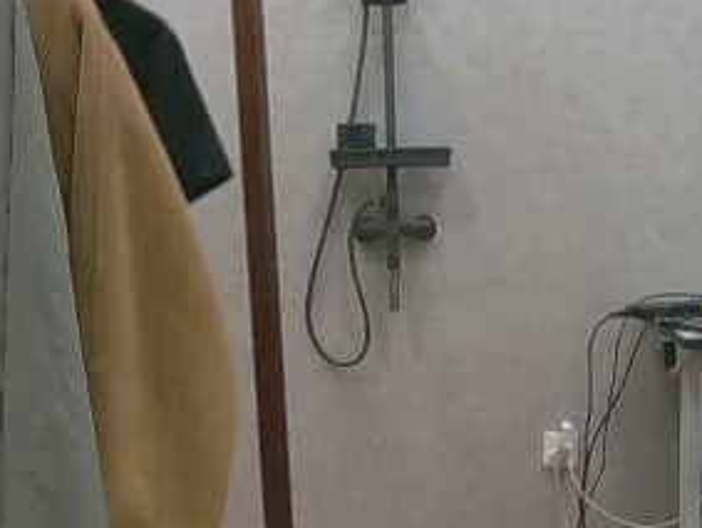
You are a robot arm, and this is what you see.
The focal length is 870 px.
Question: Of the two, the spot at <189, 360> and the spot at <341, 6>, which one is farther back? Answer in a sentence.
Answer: Between the spot at <189, 360> and the spot at <341, 6>, the object deeper in the scene is the spot at <341, 6>.

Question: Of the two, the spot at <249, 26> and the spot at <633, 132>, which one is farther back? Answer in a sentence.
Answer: Between the spot at <249, 26> and the spot at <633, 132>, the object deeper in the scene is the spot at <633, 132>.

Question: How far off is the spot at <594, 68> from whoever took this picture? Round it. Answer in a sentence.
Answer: The spot at <594, 68> sits 1.9 m from the camera.

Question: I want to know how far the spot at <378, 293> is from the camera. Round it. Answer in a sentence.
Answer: The range from the camera to the spot at <378, 293> is 1.9 m.

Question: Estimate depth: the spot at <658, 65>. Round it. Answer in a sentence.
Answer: The spot at <658, 65> appears at a camera distance of 1.9 m.

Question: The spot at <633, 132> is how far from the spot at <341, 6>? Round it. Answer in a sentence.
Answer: The direct distance between the spot at <341, 6> and the spot at <633, 132> works out to 0.7 m.

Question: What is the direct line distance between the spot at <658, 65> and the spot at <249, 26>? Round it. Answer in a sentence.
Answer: The distance of the spot at <658, 65> from the spot at <249, 26> is about 1.0 m.

